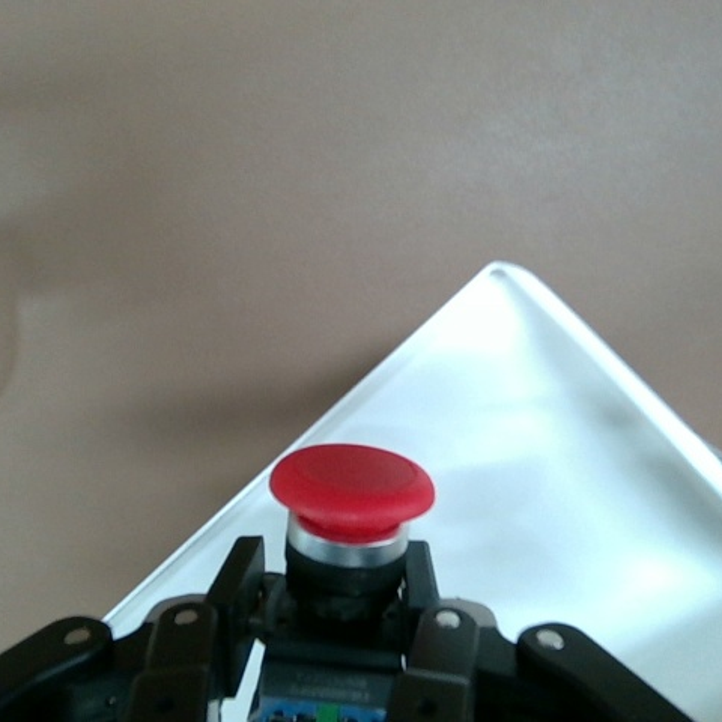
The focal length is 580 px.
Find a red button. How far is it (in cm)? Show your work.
Position in the image: (351, 492)
Endpoints: (274, 494), (433, 494)
Size in pixels = 433 - 274 = 159 px
True size ≈ 3.9 cm
Depth = focal length × true size / size in pixels = 580 × 3.9 / 159 = 14.2 cm
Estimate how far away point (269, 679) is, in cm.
12.4
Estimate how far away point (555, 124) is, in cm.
32.2
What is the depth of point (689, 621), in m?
0.319
